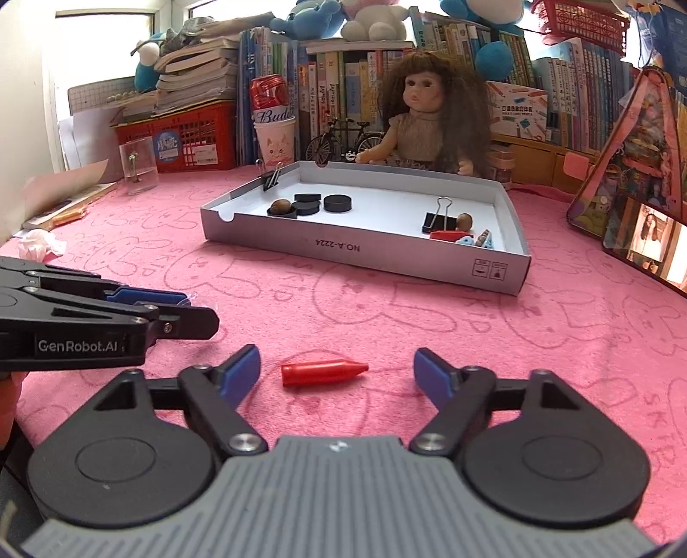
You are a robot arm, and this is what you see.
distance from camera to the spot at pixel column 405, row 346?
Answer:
About 19.2 centimeters
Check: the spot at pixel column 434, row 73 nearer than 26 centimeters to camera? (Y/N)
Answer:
N
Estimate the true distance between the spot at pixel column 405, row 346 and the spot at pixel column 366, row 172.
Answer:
About 32.7 centimeters
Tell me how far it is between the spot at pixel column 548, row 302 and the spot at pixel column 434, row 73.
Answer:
About 36.3 centimeters
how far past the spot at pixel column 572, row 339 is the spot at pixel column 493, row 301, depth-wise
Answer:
About 4.2 centimeters
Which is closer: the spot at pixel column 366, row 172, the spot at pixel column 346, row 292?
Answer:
The spot at pixel column 346, row 292
